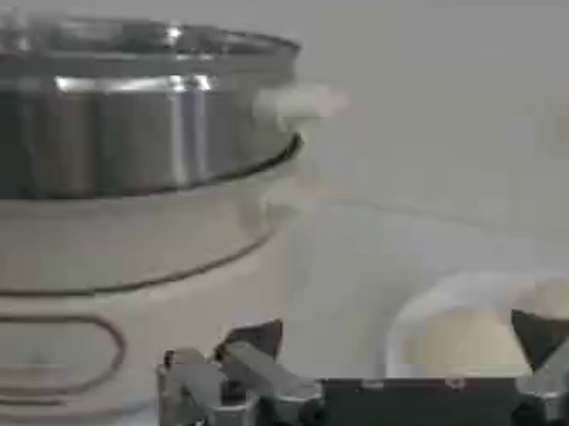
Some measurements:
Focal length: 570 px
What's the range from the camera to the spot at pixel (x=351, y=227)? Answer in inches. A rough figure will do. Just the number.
25
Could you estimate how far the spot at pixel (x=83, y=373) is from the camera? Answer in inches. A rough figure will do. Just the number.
14
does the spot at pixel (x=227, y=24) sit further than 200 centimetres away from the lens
no
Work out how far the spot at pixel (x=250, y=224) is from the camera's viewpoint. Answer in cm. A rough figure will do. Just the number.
37
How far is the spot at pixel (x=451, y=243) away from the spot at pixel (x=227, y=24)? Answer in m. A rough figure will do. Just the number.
0.38
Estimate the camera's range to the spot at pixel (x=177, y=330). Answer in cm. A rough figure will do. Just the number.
35
